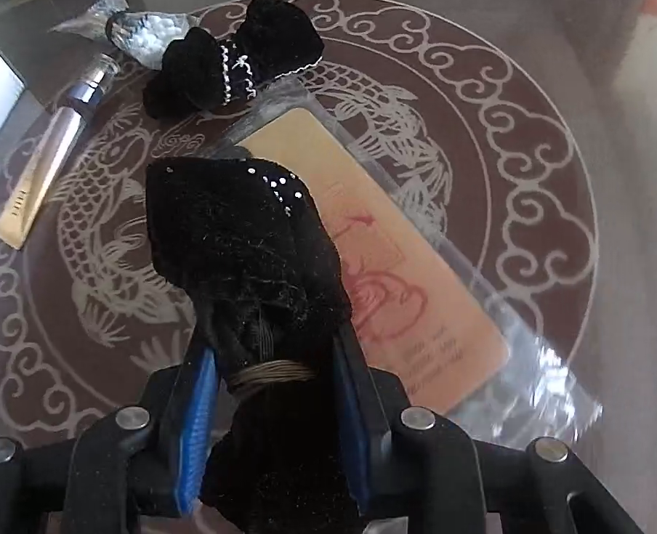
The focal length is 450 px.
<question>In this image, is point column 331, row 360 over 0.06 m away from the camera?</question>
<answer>yep</answer>
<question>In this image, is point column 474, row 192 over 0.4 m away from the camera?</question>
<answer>nope</answer>
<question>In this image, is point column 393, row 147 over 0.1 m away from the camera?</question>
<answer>yep</answer>
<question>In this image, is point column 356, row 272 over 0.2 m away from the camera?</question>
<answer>nope</answer>
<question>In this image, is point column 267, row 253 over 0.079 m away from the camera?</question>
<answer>yep</answer>
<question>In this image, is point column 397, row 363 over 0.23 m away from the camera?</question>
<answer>nope</answer>
